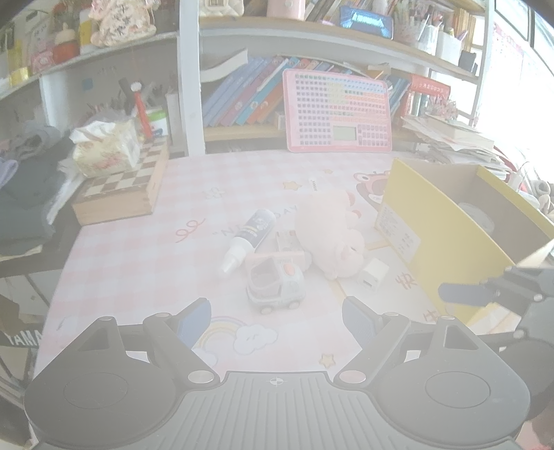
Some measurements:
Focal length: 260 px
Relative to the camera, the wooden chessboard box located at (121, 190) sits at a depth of 0.35 meters.
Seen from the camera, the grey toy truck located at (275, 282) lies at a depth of 0.24 meters.
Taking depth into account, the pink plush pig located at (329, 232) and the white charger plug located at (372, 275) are 0.07 meters apart.
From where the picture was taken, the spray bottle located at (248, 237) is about 0.30 meters away.
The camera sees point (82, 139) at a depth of 0.34 meters.
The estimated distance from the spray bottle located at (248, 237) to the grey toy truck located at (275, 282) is 0.08 meters.
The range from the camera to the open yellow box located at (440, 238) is 0.25 meters.
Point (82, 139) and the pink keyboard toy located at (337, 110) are 0.58 meters apart.
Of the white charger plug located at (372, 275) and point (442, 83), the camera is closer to the white charger plug located at (372, 275).
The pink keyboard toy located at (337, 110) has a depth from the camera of 0.59 meters.
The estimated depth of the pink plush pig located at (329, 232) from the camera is 0.28 meters.
